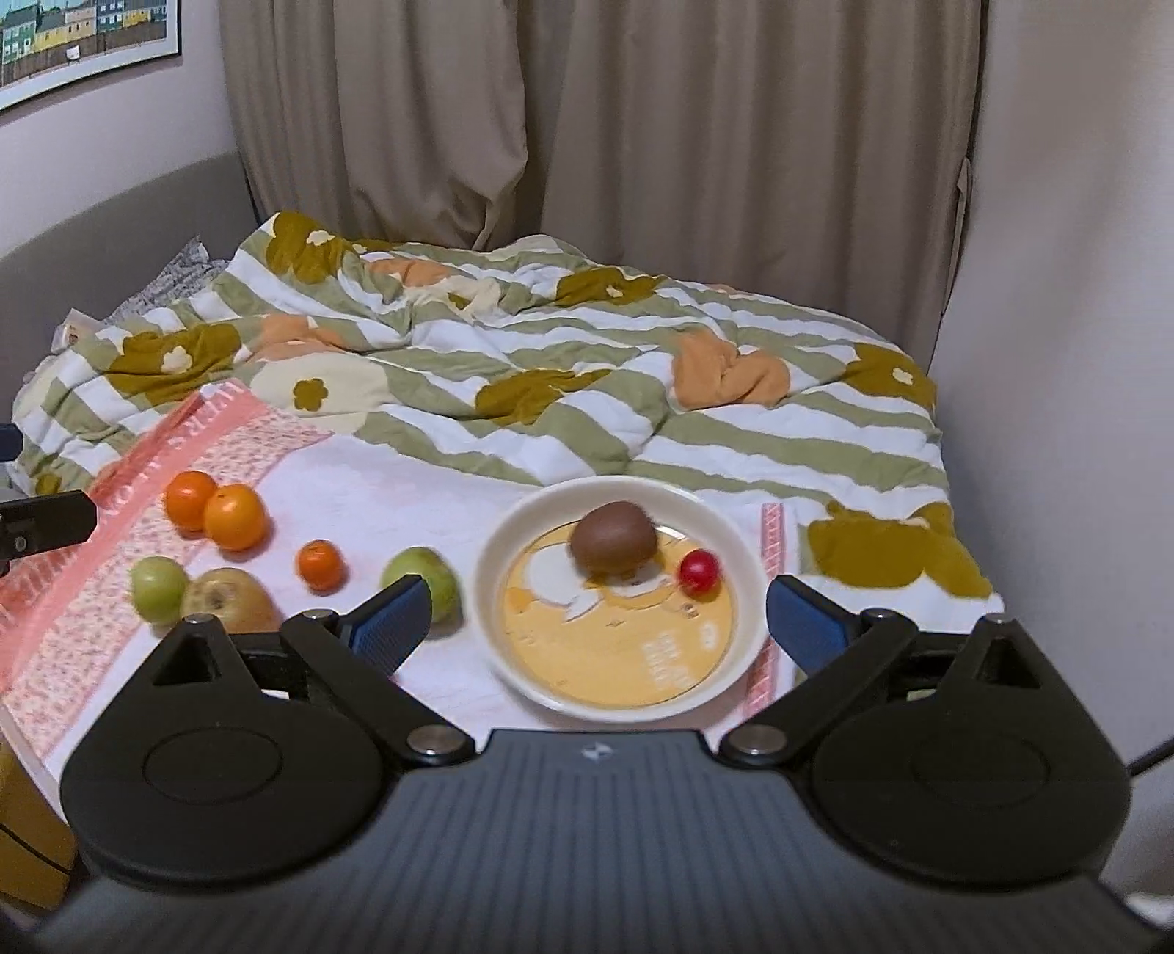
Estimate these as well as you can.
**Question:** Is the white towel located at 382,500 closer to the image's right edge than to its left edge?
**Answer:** no

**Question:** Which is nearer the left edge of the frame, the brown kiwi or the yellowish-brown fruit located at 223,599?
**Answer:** the yellowish-brown fruit

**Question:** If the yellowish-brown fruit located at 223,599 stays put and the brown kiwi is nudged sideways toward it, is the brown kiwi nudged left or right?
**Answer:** left

